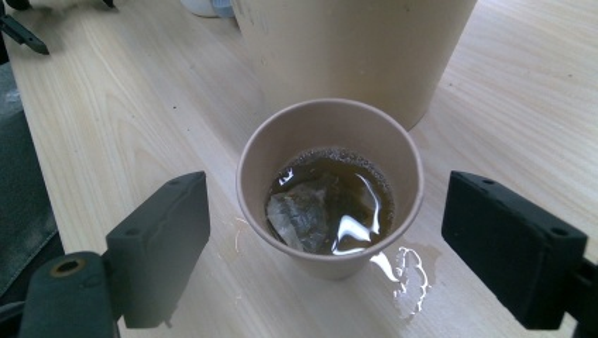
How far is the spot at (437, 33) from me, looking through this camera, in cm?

15 cm.

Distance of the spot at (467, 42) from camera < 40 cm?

Yes.

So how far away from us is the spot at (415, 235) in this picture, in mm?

185 mm.

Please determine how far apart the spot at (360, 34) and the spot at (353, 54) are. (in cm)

1 cm.

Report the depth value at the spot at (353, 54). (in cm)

14 cm.

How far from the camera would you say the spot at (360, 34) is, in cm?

13 cm.

